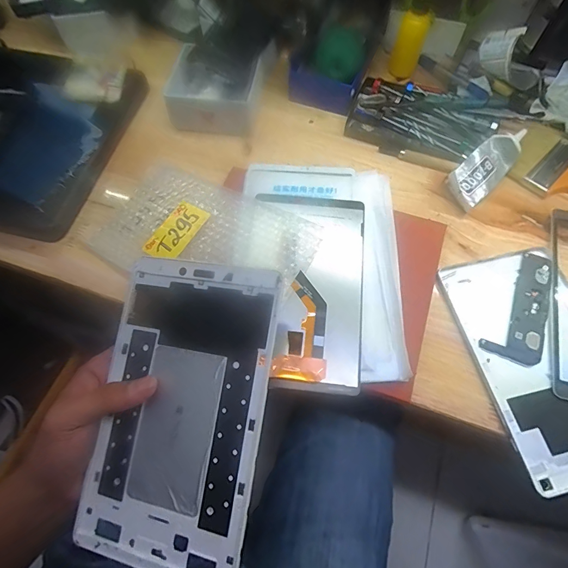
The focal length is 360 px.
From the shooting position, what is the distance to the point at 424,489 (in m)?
0.920

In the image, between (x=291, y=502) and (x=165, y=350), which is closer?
(x=165, y=350)

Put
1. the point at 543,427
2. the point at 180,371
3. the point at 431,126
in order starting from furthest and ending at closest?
the point at 431,126
the point at 543,427
the point at 180,371

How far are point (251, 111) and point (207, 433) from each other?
0.379m

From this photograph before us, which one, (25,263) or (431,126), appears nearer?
(25,263)

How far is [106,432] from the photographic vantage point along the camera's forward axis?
26.3cm

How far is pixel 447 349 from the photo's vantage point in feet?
1.131

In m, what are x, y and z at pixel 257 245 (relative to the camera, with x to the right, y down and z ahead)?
(-0.027, -0.038, 0.359)

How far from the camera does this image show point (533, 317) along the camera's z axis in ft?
1.156

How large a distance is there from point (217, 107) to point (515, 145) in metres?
0.347

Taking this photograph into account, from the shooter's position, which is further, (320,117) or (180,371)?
(320,117)

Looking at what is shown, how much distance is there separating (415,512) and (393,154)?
88.6cm

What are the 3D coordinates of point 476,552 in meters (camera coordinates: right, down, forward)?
(0.451, 0.628, 0.852)

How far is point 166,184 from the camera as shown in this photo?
0.408 metres

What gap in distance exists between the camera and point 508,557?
2.745ft

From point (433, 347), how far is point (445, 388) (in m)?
0.038

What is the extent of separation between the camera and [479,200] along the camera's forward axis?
41.1 cm

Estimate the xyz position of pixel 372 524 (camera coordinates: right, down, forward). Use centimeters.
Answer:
(9.7, 26.4, 40.1)

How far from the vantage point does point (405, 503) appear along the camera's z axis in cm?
92.1

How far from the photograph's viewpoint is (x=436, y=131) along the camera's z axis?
0.446 metres

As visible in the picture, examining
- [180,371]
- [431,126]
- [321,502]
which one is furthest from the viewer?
[431,126]

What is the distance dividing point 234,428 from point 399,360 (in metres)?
0.164

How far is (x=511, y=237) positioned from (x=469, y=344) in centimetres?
13.7
